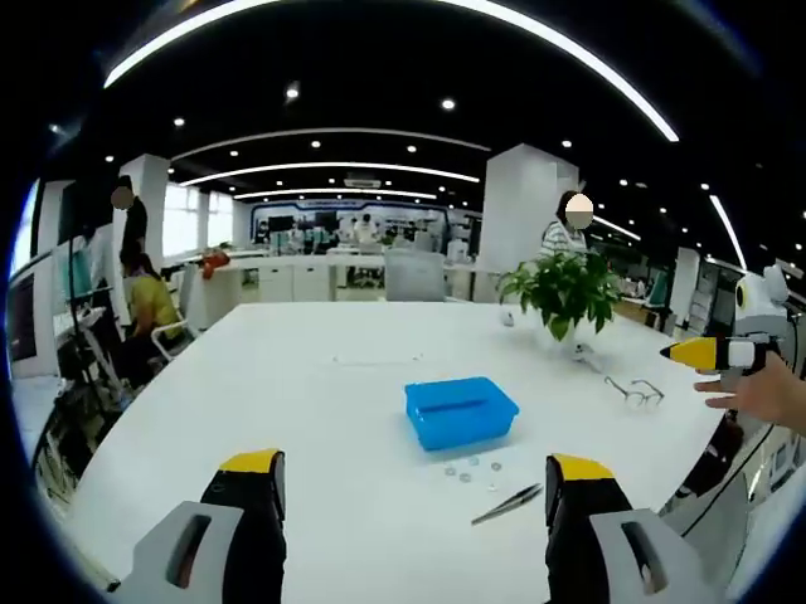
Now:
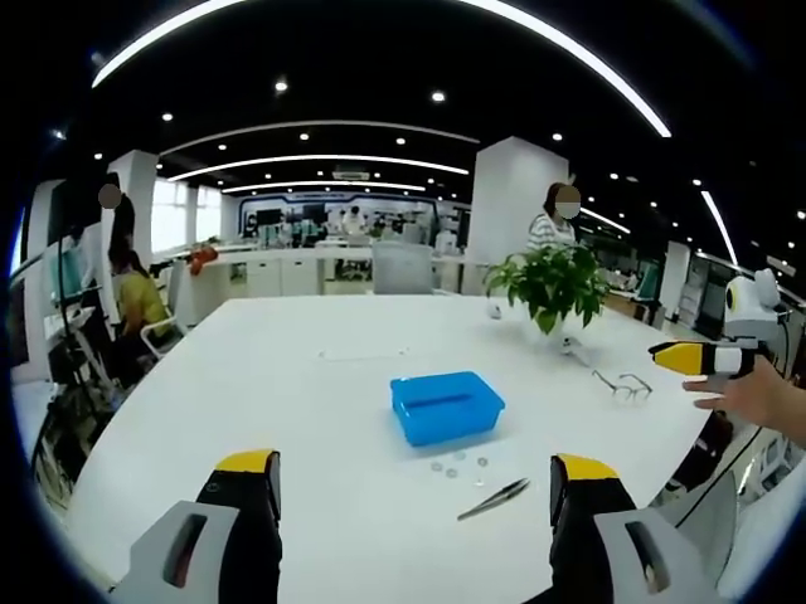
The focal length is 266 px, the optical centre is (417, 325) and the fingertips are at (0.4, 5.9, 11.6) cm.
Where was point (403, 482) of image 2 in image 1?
[417, 486]
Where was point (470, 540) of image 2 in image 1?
[483, 544]
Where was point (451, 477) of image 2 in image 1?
[465, 482]
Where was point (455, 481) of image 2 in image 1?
[468, 485]
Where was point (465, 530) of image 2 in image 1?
[478, 534]
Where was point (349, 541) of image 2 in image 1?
[361, 544]
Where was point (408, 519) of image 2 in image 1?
[422, 522]
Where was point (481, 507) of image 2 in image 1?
[495, 512]
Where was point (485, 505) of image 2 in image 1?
[499, 510]
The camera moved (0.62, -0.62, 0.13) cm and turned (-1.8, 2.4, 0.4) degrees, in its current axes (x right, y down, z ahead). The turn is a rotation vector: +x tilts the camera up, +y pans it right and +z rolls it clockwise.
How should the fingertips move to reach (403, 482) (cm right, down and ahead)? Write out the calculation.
Match in image 1: (417, 486)
Lens distortion: too large to triangulate
Depth by eye ~ 31.2 cm
Right of the camera ~ -1.9 cm
Down from the camera ~ 21.0 cm
From the fingertips = (right, down, depth) - fingertips = (-1.9, 21.0, 31.2) - (0.4, 5.9, 11.6) = (-2.3, 15.1, 19.6) cm
Between the fingers? no
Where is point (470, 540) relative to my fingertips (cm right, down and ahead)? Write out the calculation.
Match in image 1: (483, 544)
Lens distortion: too large to triangulate
Depth by eye ~ 22.9 cm
Right of the camera ~ 6.1 cm
Down from the camera ~ 24.8 cm
From the fingertips = (right, down, depth) - fingertips = (6.1, 24.8, 22.9) - (0.4, 5.9, 11.6) = (5.7, 18.9, 11.3) cm
Between the fingers? no
